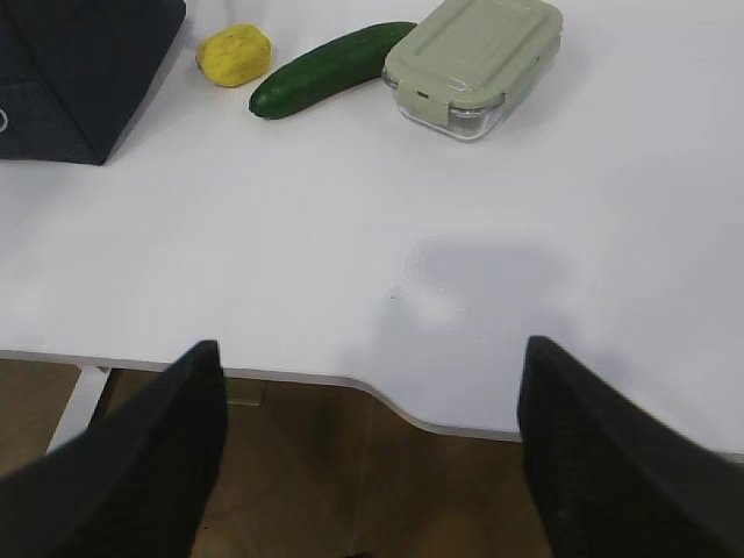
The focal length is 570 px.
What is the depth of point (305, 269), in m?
0.41
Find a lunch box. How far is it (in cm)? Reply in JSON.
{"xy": [473, 64], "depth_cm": 43.3}
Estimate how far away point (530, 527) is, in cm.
105.6
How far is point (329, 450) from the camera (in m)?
1.16
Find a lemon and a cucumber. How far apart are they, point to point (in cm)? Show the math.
Lemon: at (234, 55), depth ≈ 51.2 cm
Cucumber: at (331, 69), depth ≈ 48.9 cm
Offset in the image plane ≈ 9.1 cm
Depth offset = 51.2 - 48.9 = 2.3 cm
Straight-line distance = sqrt(offset in the image plane^2 + depth offset^2) = sqrt(9.1^2 + 2.3^2) = 9.4 cm
